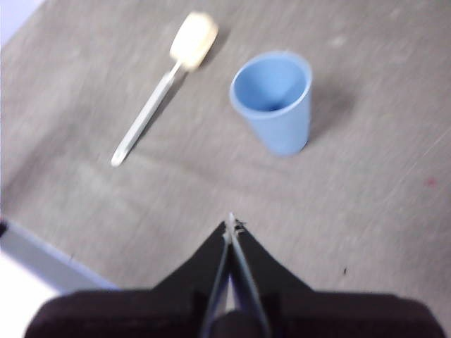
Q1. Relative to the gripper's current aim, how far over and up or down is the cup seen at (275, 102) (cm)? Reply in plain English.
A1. Roughly 5.7 centimetres right and 0.4 centimetres up.

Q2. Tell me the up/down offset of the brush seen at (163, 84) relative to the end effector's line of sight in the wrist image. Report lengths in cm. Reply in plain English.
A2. Roughly 1.2 centimetres up.

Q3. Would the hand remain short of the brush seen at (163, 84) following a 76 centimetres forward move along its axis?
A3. No

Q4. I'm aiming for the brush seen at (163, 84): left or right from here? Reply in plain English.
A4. left

